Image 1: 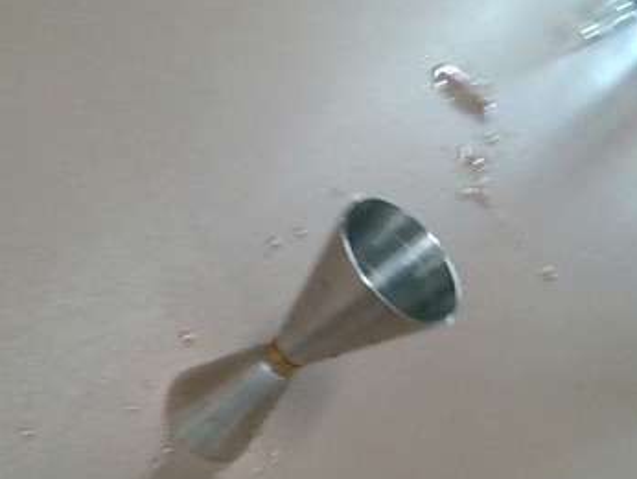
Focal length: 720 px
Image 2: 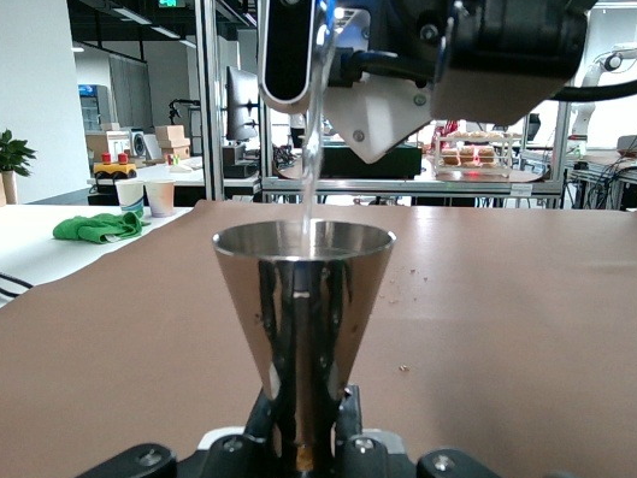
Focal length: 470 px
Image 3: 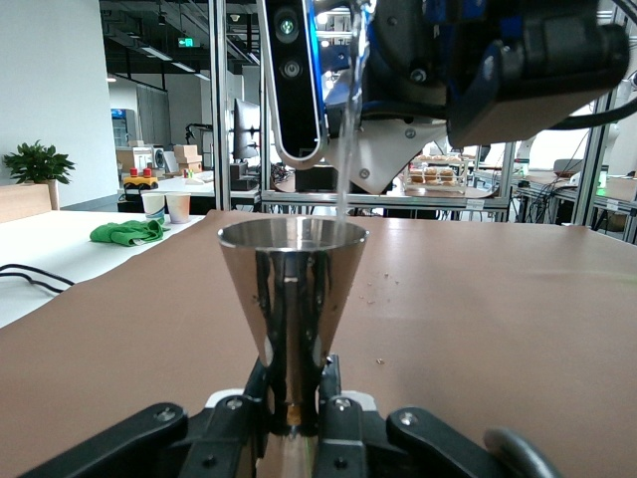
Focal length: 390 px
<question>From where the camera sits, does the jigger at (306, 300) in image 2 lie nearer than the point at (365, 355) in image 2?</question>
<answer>yes</answer>
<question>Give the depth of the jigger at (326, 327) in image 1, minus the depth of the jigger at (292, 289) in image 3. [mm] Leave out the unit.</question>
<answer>114</answer>
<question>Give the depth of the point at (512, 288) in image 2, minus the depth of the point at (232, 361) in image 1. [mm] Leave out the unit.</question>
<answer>363</answer>
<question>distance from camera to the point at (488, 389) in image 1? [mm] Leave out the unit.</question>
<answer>425</answer>
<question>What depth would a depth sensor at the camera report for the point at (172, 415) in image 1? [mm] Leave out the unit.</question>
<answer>277</answer>
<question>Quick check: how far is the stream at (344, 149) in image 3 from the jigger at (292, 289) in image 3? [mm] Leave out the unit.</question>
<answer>109</answer>
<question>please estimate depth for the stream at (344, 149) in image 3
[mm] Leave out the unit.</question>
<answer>199</answer>
